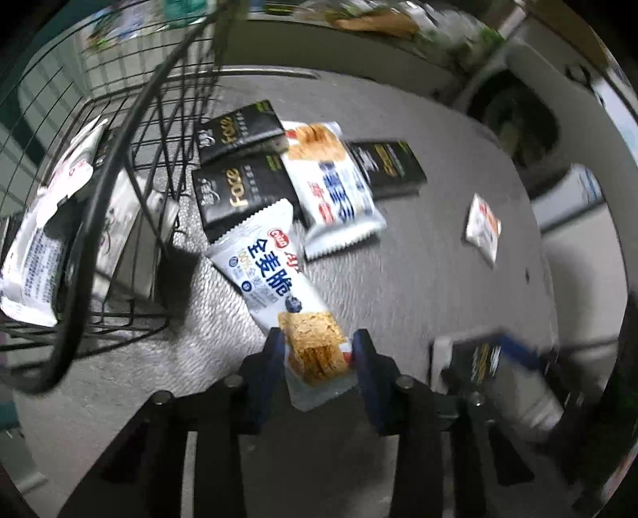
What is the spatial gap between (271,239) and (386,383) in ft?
0.315

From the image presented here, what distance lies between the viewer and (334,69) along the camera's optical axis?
0.613 metres

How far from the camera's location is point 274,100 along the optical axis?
0.639ft

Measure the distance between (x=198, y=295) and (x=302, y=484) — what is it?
147 mm

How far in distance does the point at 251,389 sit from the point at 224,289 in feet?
0.265

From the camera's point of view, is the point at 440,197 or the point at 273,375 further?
the point at 440,197

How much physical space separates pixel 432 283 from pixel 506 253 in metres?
0.135

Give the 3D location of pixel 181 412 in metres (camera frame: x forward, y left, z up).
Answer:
(0.065, 0.046, -0.048)

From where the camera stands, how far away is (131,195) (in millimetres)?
67

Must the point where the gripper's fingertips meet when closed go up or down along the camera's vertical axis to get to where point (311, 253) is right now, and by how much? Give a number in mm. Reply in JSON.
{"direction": "up", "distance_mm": 47}

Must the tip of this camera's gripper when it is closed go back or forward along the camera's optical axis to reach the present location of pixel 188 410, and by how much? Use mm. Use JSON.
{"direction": "back", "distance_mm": 65}

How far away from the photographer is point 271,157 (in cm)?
14.8

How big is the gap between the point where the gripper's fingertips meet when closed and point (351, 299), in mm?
43

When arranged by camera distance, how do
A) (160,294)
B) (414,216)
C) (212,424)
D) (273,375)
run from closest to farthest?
(212,424), (273,375), (160,294), (414,216)

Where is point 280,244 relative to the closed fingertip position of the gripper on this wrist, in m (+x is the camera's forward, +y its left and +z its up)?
(0.007, 0.020, 0.050)

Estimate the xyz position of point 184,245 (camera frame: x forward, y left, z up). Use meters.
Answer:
(0.147, 0.088, 0.018)

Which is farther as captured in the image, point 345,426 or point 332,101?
point 332,101

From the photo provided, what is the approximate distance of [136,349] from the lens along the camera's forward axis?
4.80 inches

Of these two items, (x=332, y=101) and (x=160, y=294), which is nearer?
(x=160, y=294)

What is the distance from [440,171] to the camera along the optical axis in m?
0.220

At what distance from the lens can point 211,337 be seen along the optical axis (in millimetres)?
138

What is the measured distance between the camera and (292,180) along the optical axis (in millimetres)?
149

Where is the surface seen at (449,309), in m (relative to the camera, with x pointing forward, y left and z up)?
(0.180, -0.109, -0.031)

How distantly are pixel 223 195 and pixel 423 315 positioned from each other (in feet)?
0.532

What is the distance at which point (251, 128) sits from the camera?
143 millimetres

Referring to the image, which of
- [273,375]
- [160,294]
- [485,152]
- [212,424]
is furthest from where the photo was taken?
[485,152]
